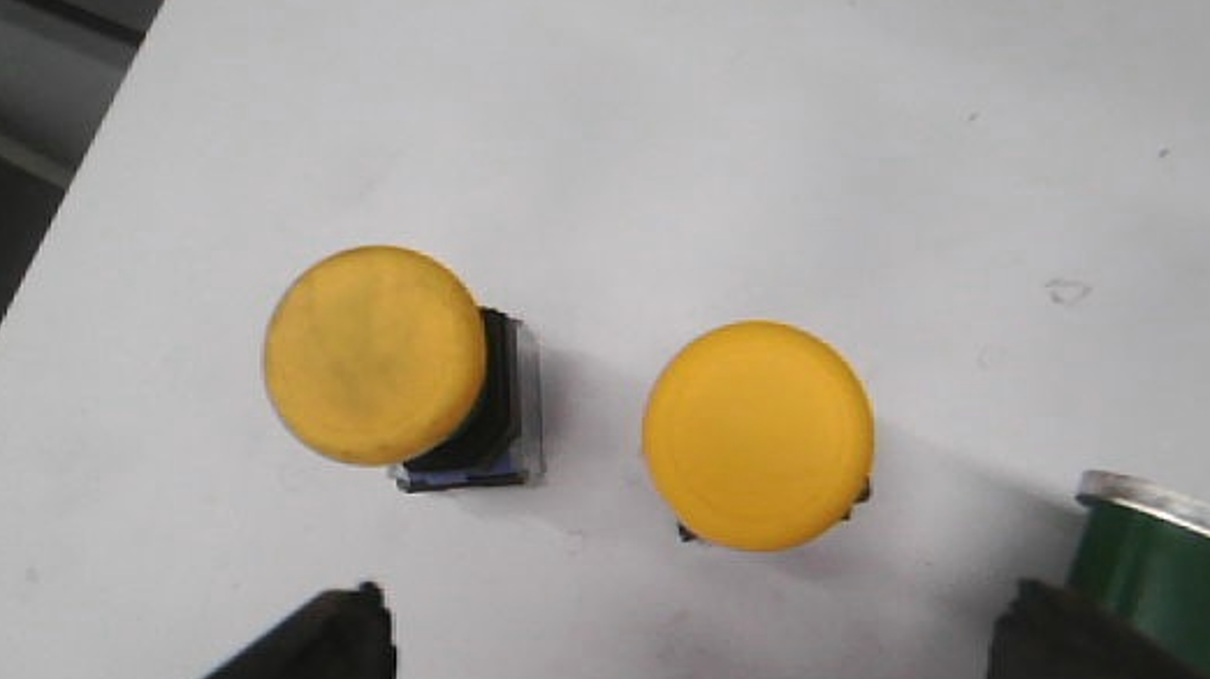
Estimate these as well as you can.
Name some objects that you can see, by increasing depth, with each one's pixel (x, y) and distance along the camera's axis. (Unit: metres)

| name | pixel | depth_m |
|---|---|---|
| orange round cap | [759, 436] | 0.186 |
| orange round cap | [376, 355] | 0.191 |

